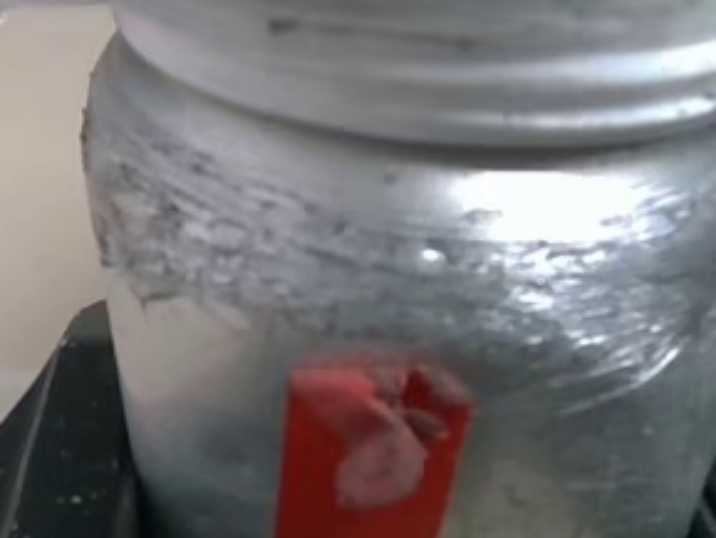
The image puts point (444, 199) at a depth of fifty-three millimetres.
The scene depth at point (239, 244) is fifty-five millimetres.
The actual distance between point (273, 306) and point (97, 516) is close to twenty millimetres.
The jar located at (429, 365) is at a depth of fifty-five millimetres.
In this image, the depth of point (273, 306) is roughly fifty-five millimetres.
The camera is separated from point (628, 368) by fifty-seven millimetres.
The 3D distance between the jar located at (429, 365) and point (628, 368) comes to twelve millimetres.
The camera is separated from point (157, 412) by sixty-one millimetres.
